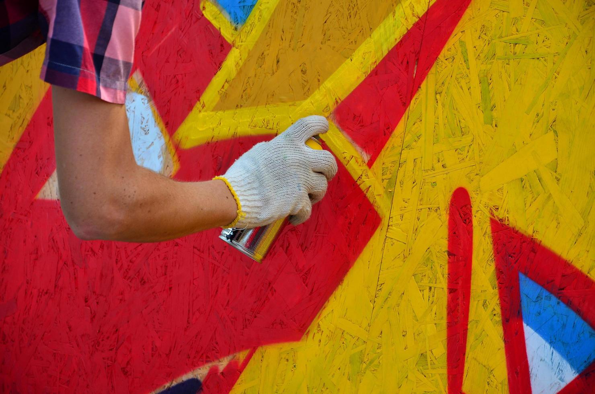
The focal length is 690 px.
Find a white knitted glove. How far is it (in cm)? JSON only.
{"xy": [281, 176], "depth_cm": 90.2}
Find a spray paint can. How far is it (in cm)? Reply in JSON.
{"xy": [263, 233], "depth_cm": 95.7}
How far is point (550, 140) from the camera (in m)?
0.885
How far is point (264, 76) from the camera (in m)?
1.042
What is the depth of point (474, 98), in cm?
91.7
